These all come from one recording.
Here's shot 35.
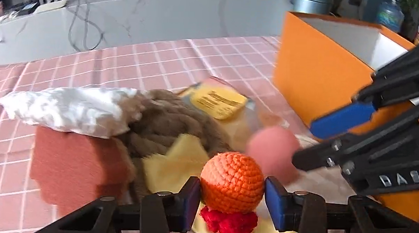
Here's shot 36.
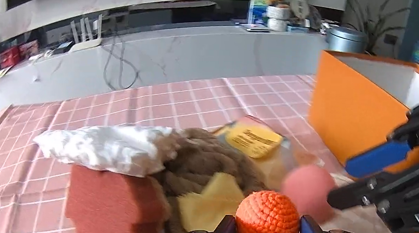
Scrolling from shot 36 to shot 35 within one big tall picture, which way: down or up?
Down.
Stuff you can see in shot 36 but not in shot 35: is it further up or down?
Up.
